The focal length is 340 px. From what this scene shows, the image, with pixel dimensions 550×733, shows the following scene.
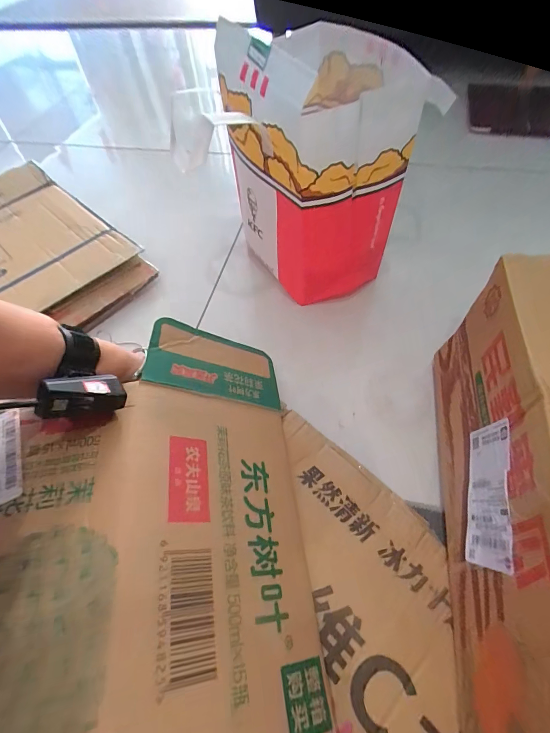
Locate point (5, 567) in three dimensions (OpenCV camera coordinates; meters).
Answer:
(-0.212, 0.158, 0.271)

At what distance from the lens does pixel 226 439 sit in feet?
1.28

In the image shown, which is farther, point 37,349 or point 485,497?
point 485,497

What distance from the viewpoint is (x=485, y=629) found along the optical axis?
294 mm

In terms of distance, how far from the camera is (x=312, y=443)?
17.99 inches

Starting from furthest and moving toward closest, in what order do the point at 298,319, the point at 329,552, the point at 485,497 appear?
the point at 298,319
the point at 329,552
the point at 485,497

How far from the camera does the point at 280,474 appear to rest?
418mm

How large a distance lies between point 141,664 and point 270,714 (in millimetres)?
111

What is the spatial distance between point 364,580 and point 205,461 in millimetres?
210

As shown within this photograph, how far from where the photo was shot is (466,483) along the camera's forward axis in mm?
377

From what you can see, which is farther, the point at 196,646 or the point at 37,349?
the point at 37,349

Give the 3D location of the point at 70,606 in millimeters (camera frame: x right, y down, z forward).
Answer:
(-149, 176, 252)

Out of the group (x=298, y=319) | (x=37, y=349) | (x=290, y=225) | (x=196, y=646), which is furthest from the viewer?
(x=298, y=319)

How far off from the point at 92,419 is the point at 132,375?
0.07 meters

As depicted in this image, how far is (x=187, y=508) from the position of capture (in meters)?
0.32

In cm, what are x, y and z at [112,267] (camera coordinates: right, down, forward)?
(-29.3, -18.0, 62.3)

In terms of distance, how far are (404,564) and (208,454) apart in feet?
0.80

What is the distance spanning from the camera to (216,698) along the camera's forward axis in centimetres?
25.0

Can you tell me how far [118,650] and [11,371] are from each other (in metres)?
0.22

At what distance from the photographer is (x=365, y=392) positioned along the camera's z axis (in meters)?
0.50

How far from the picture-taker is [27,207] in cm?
75.4

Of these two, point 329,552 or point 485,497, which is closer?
point 485,497

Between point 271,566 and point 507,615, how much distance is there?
0.20 metres
